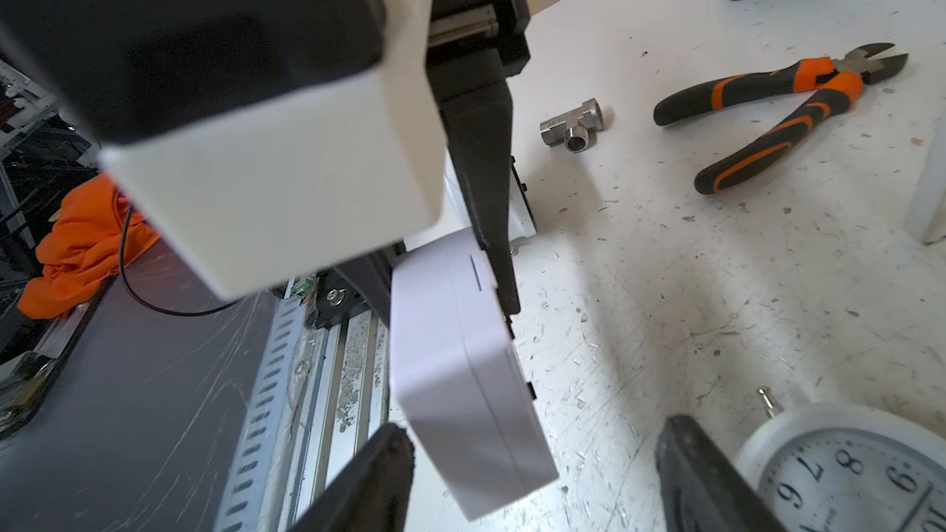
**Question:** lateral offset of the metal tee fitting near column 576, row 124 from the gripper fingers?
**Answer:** Maybe 3.6 cm to the right.

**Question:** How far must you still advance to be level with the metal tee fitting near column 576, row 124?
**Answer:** Around 26.1 cm forward.

